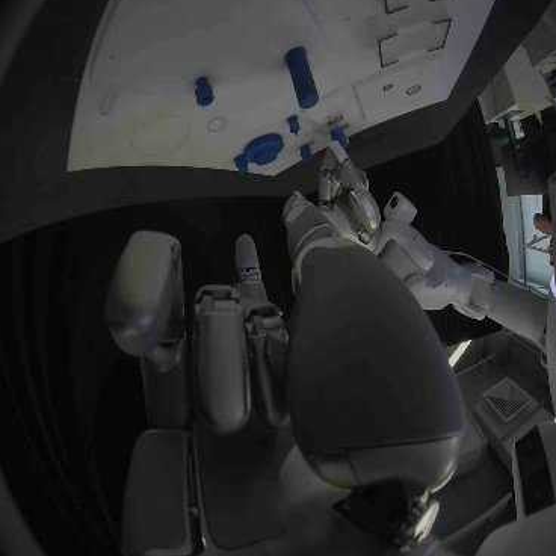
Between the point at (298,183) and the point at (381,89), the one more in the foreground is the point at (381,89).
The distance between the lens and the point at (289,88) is sixteen centimetres.
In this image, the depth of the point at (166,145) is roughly twenty centimetres.
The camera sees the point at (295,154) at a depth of thirty-seven centimetres.
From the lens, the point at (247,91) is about fifteen centimetres away.
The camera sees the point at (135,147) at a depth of seventeen centimetres.
